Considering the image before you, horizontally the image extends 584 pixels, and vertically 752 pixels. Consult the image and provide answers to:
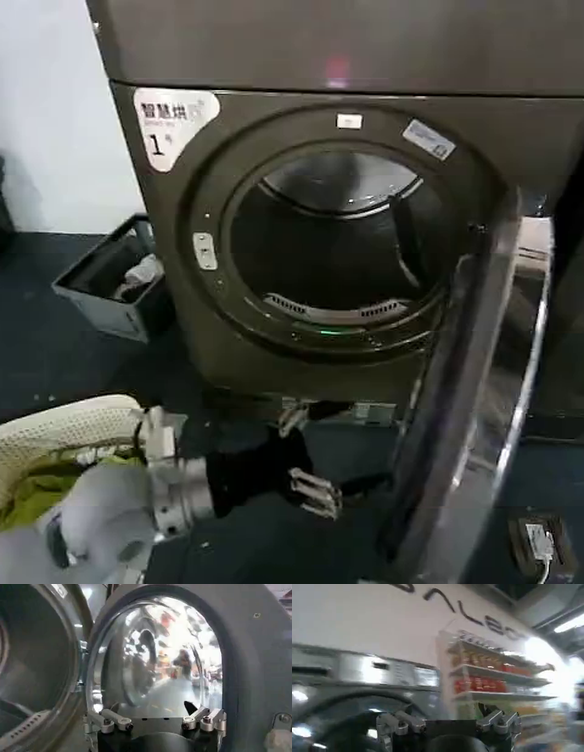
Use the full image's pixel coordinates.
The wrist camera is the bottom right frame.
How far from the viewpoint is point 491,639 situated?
126.59 inches

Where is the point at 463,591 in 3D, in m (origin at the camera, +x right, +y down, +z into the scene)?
(0.504, -1.670, 3.163)

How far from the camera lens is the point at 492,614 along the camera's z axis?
11.972ft

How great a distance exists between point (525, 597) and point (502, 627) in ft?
4.495

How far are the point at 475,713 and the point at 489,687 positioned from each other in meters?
0.489

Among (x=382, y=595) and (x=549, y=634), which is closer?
(x=382, y=595)

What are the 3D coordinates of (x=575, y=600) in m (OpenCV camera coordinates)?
(3.844, -2.002, 4.249)

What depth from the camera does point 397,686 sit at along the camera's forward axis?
0.620 m

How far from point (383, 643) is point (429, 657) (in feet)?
1.961

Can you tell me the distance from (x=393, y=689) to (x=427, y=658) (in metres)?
1.404

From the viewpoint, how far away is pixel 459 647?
1938 mm

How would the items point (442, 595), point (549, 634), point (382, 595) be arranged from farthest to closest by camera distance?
point (549, 634)
point (442, 595)
point (382, 595)

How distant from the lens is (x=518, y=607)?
436.0 centimetres

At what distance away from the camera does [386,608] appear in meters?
1.867

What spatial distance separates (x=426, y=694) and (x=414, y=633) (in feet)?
4.781

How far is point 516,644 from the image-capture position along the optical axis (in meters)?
3.906

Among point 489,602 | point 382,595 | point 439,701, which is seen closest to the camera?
point 439,701

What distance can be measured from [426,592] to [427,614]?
1.533ft

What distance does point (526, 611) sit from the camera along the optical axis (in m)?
4.253

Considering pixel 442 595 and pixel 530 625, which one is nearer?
pixel 442 595

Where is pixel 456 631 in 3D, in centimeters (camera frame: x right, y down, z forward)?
(28.2, -67.2, 255.8)

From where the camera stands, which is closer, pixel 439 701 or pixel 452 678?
pixel 439 701

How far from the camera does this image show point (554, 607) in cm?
420.2
